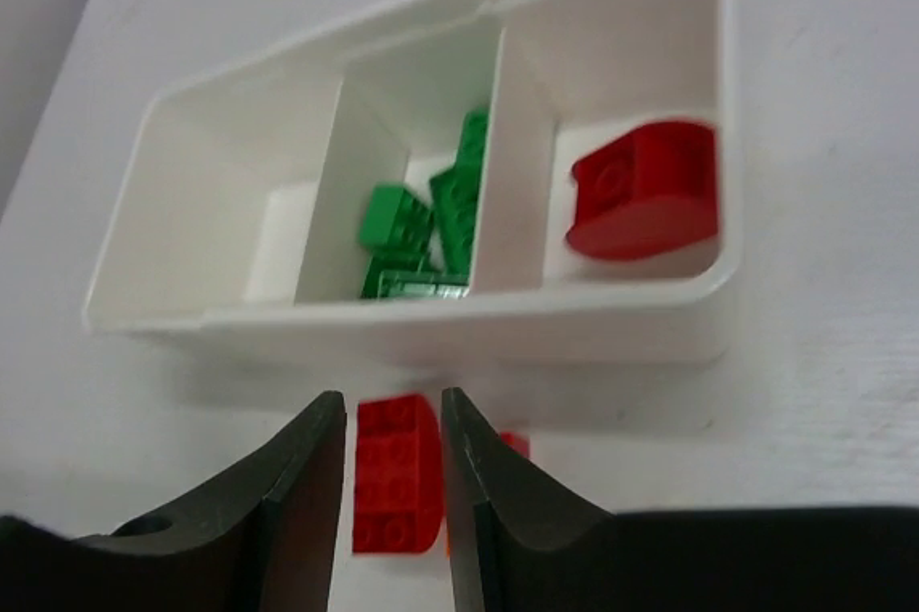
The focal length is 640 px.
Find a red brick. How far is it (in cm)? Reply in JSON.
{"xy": [399, 474], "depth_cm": 25.2}
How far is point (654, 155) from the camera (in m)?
0.220
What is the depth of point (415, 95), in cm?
30.8
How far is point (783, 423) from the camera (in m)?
0.219
